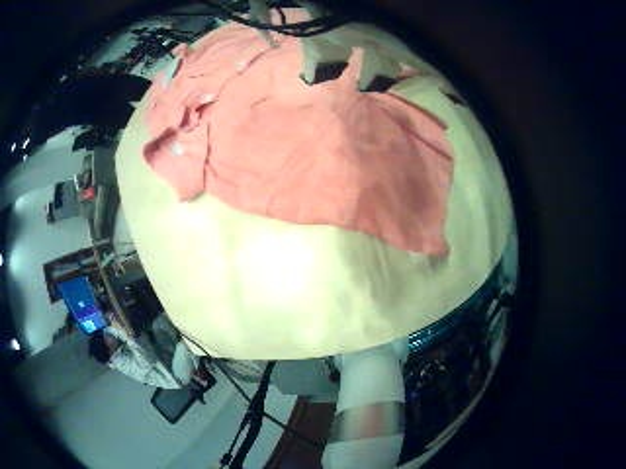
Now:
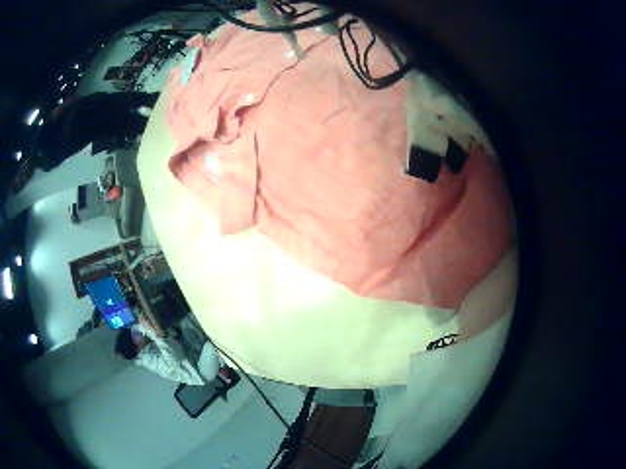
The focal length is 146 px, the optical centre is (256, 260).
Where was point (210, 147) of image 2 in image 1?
[176, 136]
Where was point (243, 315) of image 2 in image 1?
[200, 283]
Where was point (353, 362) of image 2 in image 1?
[304, 318]
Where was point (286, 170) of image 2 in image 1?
[228, 145]
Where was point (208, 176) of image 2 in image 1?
[172, 158]
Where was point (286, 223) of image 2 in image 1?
[227, 183]
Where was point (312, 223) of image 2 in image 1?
[245, 180]
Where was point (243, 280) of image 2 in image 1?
[197, 245]
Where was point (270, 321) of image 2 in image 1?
[223, 283]
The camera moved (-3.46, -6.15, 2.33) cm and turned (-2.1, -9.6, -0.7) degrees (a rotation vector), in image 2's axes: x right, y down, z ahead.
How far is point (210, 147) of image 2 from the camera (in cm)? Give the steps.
In image 1: (176, 136)
Lens distortion: too large to triangulate
Depth by eye ≈ 16.1 cm
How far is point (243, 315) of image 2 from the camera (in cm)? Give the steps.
In image 1: (200, 283)
Lens distortion: small
Without the rotation = (200, 283) rotated by (2.1, 9.6, 0.7) degrees = (227, 276)
Parallax in y = 276 - 315 = -39 px
Pixels from centre = 276 - 260 = 16 px
Depth = (focal length · move down - pixels from centre · move ahead) / parallax = (146 · (-6.15) - 16 · 2.33) / (-39) = (-897.9 - 37.28) / (-39) = -935.18 / (-39) = 24.0 cm
